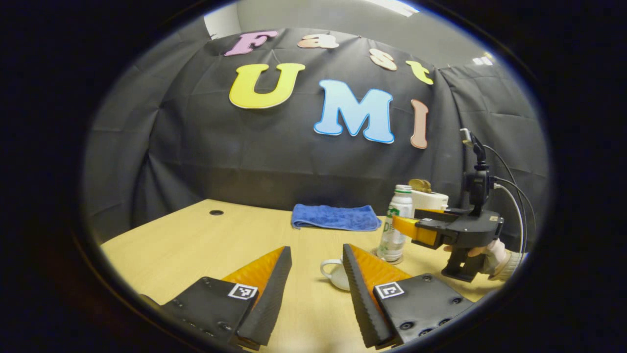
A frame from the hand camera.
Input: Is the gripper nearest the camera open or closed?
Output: It is open, with a gap between its two fingers.
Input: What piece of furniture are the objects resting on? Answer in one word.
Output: Table
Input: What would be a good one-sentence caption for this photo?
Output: Two grippers work at a light wooden table holding a bottle, a white cup and a blue cloth, with colorful letters on a black curtain behind.
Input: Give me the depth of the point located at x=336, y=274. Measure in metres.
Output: 0.230
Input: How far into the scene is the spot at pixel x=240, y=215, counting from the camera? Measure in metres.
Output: 0.545
